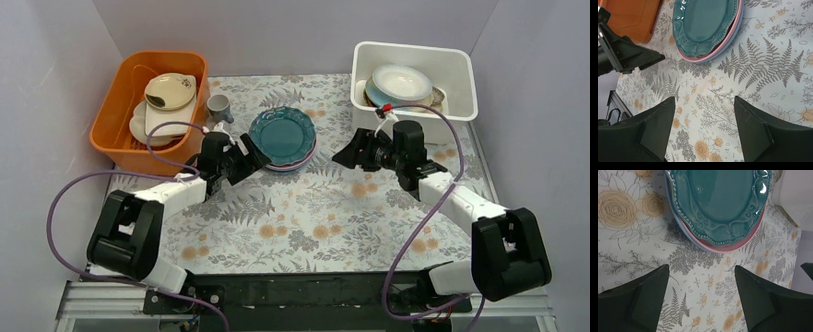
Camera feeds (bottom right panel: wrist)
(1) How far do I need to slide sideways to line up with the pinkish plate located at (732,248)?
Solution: 0.051 m to the right
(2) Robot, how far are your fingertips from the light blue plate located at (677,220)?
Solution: ~0.062 m
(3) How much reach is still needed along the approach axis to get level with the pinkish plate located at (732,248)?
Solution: ~0.065 m
